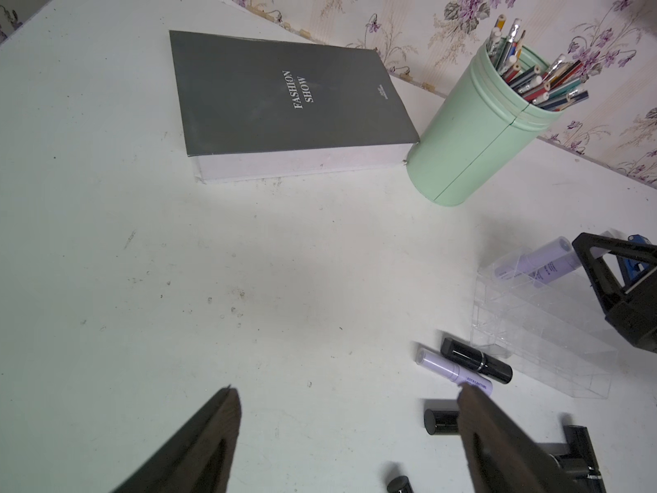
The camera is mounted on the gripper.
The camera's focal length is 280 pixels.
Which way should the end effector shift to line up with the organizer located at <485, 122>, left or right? right
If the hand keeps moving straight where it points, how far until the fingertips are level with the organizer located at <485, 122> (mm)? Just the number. 238
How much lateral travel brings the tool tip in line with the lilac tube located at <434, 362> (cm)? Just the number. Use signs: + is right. 8
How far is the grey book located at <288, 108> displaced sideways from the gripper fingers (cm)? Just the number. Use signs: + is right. -7
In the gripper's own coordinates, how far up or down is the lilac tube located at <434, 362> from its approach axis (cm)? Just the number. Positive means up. -14
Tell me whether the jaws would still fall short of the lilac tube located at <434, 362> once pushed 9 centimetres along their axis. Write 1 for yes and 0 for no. 1
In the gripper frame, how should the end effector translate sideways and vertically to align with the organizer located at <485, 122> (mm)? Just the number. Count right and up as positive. 137, 64
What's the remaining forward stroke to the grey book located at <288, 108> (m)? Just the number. 0.28
